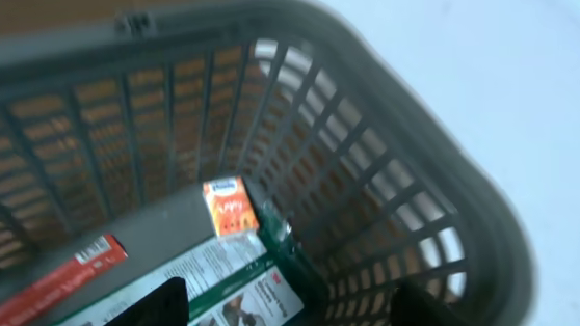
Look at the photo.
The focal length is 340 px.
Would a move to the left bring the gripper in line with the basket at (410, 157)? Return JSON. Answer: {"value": false}
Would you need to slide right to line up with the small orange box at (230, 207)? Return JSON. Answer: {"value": false}
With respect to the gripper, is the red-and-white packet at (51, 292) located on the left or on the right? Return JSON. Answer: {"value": "left"}
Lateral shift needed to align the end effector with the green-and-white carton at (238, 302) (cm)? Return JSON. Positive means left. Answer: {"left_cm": 5.5}
